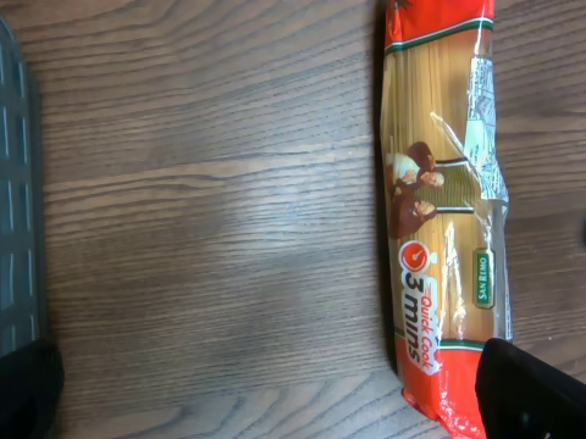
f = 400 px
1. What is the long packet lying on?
A wooden surface
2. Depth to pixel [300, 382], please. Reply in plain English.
Approximately 273 millimetres.
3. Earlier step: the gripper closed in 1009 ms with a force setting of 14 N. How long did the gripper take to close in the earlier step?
The gripper took 1009 ms to close.
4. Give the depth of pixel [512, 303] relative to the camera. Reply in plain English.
That's 292 millimetres.
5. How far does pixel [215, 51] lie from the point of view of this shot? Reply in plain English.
I'd say 262 millimetres.
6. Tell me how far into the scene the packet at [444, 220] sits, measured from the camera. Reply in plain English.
Estimated at 232 millimetres.
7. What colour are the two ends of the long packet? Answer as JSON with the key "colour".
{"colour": "red"}
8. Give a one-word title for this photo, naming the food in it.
Spaghetti
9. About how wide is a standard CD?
12 cm across
